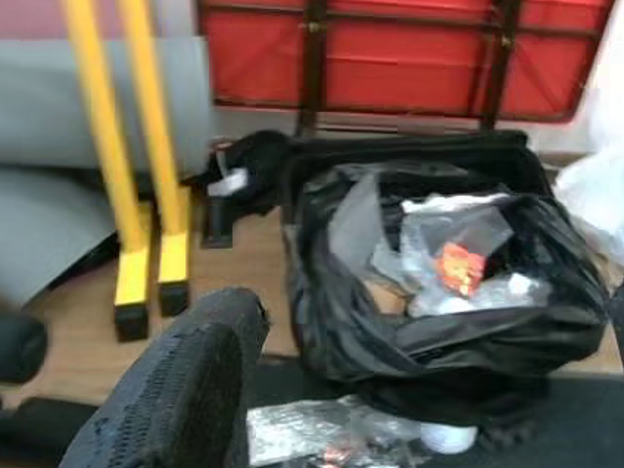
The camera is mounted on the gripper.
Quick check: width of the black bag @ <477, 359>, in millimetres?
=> about 474 mm
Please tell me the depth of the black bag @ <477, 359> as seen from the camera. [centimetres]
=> about 81 cm
